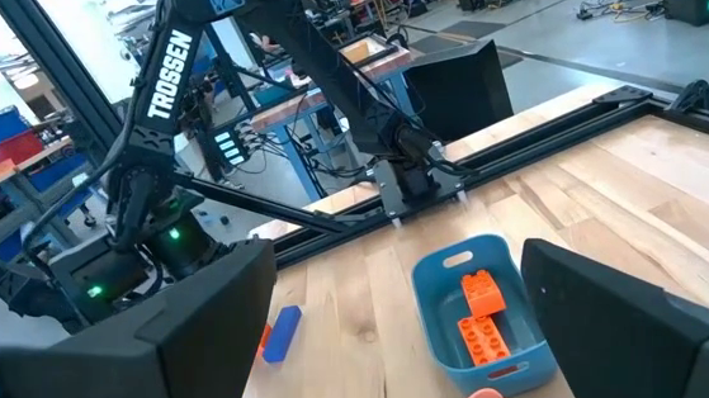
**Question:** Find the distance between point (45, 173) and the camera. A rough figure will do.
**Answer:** About 132 in.

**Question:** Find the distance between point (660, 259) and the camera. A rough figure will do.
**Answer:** About 15 in.

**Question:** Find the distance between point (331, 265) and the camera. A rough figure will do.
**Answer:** About 24 in.

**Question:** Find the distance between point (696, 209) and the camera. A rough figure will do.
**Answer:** About 16 in.

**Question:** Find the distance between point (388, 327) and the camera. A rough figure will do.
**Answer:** About 18 in.

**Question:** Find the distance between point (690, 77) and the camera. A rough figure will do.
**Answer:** About 86 in.

